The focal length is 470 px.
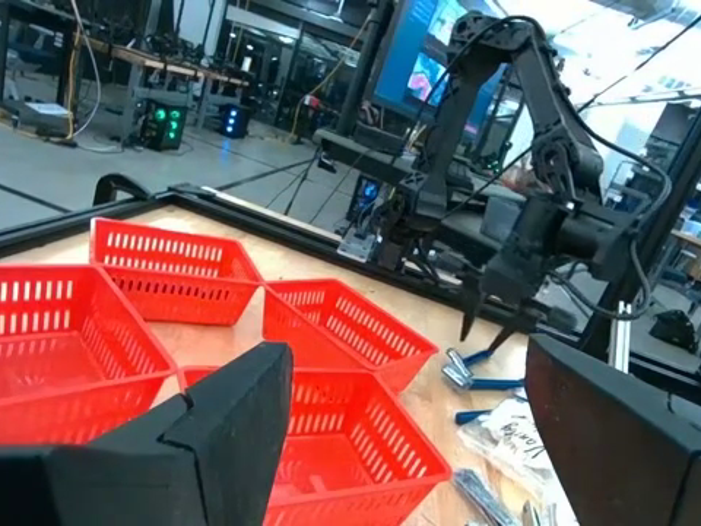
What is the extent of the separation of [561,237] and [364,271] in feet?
1.119

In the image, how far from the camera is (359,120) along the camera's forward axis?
139.5 cm

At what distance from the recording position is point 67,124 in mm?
3509

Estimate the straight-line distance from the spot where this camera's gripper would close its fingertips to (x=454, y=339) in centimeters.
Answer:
57.2

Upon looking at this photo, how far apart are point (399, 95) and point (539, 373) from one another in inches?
47.67

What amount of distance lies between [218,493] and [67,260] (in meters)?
0.524

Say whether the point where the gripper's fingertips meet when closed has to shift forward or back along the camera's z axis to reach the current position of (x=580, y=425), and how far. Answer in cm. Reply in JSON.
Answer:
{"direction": "back", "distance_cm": 2.8}

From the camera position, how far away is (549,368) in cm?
9.1

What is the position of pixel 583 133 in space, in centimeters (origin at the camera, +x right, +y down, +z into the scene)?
(27.4, -15.2, 54.8)

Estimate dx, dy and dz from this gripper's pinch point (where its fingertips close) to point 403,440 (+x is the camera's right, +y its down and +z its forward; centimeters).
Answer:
(2.5, 10.5, 22.2)

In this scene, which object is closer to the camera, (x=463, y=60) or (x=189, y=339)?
(x=189, y=339)

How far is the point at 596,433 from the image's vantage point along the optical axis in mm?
76

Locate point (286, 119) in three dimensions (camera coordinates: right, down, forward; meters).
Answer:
(-0.619, -1.411, 4.677)

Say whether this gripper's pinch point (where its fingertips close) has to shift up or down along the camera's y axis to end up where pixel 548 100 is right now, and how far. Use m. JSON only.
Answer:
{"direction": "up", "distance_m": 0.212}

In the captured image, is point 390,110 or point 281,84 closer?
point 390,110

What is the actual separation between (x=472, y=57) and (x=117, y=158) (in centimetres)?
340.9

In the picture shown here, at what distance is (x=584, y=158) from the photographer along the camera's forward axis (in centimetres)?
51.6

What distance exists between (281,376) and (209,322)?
401mm

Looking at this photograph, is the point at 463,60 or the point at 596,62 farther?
the point at 596,62

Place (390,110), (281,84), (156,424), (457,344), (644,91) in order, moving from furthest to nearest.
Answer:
(281,84) → (644,91) → (390,110) → (457,344) → (156,424)

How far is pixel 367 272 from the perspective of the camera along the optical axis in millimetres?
783

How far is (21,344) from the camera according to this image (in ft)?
1.194

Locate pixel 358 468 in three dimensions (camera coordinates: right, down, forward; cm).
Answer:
(0.6, 15.5, 35.4)

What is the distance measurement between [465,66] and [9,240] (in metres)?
0.590

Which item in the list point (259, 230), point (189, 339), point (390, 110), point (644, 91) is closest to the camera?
point (189, 339)

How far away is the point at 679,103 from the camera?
347.8cm

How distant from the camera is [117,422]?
28.6 centimetres
